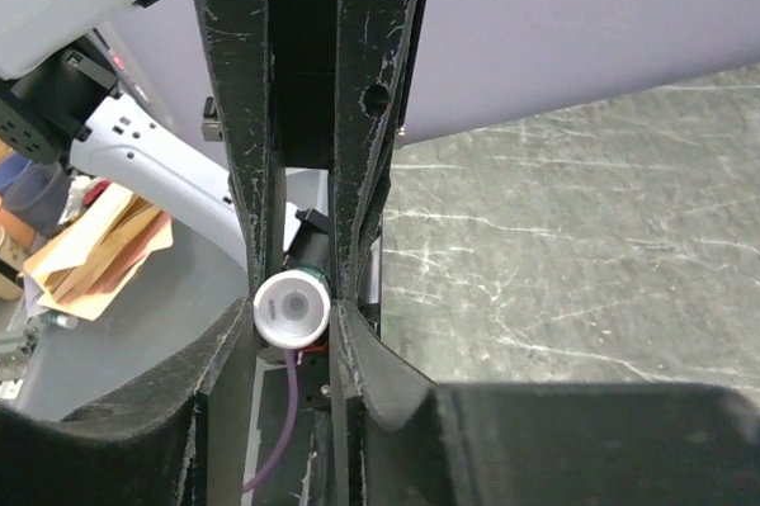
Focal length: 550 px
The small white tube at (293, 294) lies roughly 8 millimeters from the fingertips.
